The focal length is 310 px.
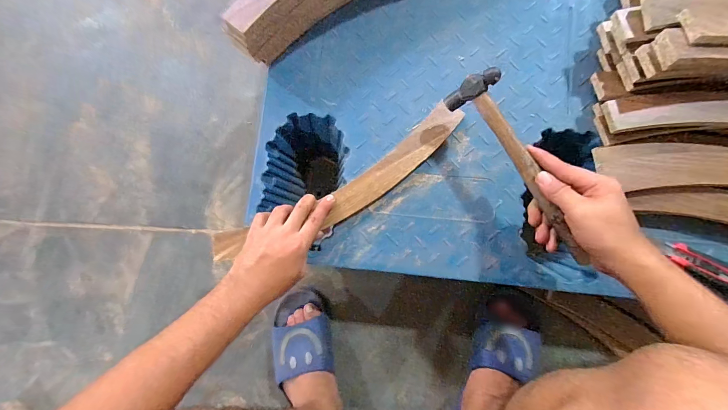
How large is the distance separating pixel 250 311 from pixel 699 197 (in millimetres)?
614

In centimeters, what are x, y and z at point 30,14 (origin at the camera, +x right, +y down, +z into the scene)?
(-78.2, -44.7, 73.0)

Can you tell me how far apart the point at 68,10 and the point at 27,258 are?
58.4 cm

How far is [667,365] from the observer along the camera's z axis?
7.06 inches

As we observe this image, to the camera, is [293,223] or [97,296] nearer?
[293,223]

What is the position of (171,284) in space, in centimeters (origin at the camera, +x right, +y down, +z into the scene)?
(-40.2, 16.5, 65.0)

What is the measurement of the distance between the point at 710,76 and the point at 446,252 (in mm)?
420

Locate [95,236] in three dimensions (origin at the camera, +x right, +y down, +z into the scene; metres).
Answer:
(-0.546, 0.063, 0.634)

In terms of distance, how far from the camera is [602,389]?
19.9cm

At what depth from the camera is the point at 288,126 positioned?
1.757ft

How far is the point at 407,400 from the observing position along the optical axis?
58.1cm

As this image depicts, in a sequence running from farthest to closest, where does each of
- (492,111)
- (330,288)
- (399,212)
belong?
1. (330,288)
2. (399,212)
3. (492,111)

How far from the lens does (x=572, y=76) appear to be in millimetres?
499

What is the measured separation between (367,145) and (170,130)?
17.78 inches

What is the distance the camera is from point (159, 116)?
2.207ft

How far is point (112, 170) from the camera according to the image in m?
0.653

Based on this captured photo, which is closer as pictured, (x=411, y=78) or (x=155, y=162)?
(x=411, y=78)

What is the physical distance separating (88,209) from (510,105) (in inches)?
33.41

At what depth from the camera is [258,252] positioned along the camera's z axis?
41.6 centimetres

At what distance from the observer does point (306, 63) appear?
53.5cm

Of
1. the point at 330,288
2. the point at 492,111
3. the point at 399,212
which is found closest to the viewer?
the point at 492,111

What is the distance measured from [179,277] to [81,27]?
63.7cm
